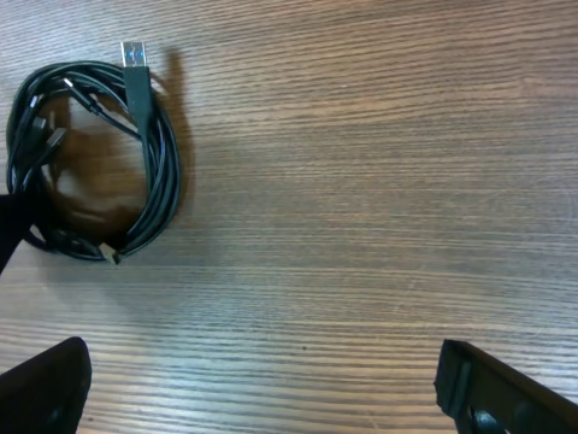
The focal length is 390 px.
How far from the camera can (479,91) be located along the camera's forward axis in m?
0.201

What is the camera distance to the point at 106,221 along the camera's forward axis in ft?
0.851

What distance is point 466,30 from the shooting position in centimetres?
19.6

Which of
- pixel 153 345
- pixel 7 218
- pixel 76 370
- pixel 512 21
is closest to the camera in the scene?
pixel 76 370

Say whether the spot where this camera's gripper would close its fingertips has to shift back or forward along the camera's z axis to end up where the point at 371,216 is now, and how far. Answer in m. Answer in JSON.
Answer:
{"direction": "forward", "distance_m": 0.130}

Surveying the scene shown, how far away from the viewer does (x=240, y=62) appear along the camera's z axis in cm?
22.0

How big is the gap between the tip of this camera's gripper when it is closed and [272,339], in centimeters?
16.6

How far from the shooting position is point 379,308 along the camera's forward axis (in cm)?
23.6

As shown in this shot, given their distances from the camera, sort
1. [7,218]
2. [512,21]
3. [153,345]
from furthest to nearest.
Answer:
[153,345] → [7,218] → [512,21]

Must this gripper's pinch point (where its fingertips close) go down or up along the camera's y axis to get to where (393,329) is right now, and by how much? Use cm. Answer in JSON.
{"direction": "down", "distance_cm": 3.3}

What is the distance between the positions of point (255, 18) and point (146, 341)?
22.4 centimetres

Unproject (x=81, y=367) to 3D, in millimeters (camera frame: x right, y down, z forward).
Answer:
(-48, 35, 88)

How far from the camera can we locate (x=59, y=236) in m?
0.263

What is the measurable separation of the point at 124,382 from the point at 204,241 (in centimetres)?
13.5

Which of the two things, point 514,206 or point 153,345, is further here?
point 153,345

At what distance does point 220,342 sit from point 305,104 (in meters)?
0.164

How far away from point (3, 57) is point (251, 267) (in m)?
0.216

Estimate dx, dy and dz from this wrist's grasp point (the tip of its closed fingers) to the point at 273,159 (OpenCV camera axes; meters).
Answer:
(-0.004, -0.068, 0.134)

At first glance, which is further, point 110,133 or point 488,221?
point 110,133

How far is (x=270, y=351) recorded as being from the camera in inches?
10.11

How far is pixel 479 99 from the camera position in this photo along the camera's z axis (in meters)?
0.202

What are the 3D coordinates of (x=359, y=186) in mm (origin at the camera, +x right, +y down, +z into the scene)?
(39, -17, 223)

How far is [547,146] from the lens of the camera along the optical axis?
201mm

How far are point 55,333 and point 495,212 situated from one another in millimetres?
313

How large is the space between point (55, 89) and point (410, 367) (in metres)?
0.281

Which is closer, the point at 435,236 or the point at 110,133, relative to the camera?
the point at 435,236

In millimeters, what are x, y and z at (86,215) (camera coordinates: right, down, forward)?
(-140, -1, 262)
